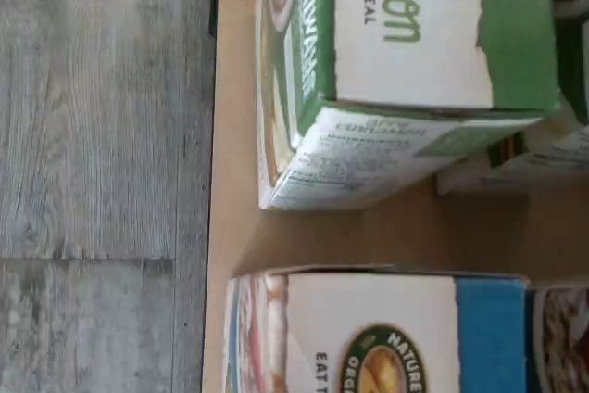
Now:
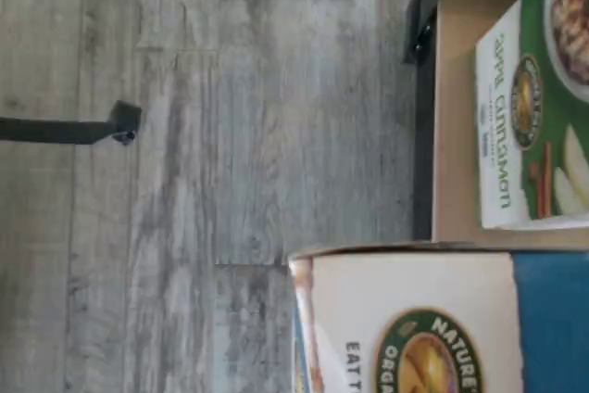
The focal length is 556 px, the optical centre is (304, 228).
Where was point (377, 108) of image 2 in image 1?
[181, 84]
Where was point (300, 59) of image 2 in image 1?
[93, 27]
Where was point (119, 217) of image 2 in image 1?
out of view
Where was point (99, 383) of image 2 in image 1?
out of view
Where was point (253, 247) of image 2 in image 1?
[28, 238]
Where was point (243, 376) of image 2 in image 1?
[9, 389]
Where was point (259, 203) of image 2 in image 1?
[38, 187]
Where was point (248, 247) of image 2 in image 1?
[22, 237]
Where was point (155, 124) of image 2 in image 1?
out of view
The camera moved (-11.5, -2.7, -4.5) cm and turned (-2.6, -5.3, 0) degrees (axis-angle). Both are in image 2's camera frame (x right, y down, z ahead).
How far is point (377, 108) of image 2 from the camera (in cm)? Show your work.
Match in image 1: (181, 84)
Lens distortion: small
With the camera's turn undone = (181, 84) rotated by (2.6, 5.3, 0) degrees = (233, 59)
Parallax in x = 233 - 377 = -144 px
Pixels from centre = 233 - 304 = -71 px
Depth = (focal length × move right - pixels from centre × move ahead) / parallax = (556 × (-11.5) - (-71) × (-4.5)) / (-144) = (-6394 - 319.5) / (-144) = -6713.5 / (-144) = 46.6 cm
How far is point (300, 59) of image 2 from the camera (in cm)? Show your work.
Match in image 1: (93, 27)
Lens distortion: small
With the camera's turn undone = (93, 27) rotated by (2.6, 5.3, 0) degrees = (147, 5)
Parallax in x = 147 - 300 = -153 px
Pixels from centre = 147 - 304 = -157 px
Depth = (focal length × move right - pixels from centre × move ahead) / parallax = (556 × (-11.5) - (-157) × (-4.5)) / (-153) = (-6394 - 706.5) / (-153) = -7100.5 / (-153) = 46.4 cm
